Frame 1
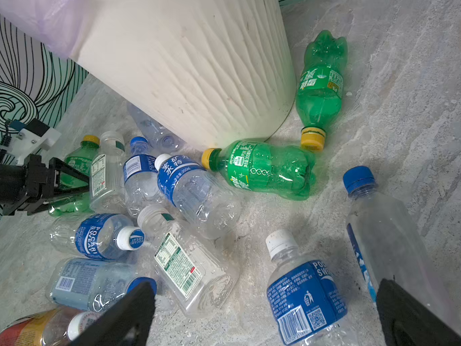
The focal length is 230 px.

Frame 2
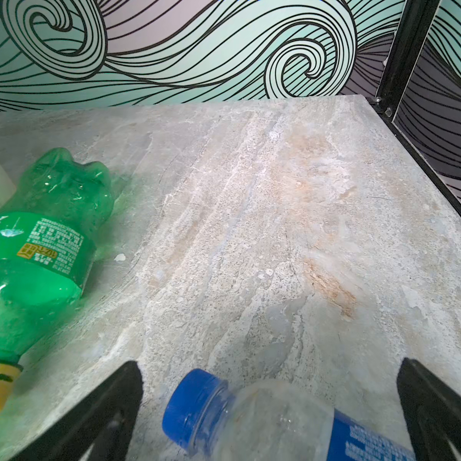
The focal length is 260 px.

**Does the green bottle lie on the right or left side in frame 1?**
right

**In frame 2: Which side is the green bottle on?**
left

